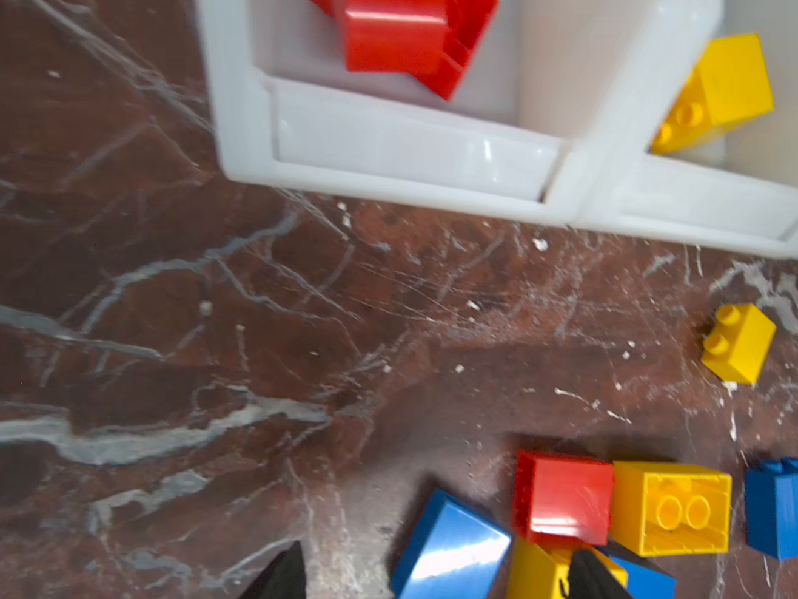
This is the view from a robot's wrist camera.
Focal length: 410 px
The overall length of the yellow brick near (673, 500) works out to 54 mm.
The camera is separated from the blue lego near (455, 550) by 156 mm.
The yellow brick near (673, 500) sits 179 mm from the camera.
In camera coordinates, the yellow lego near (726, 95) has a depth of 172 mm.
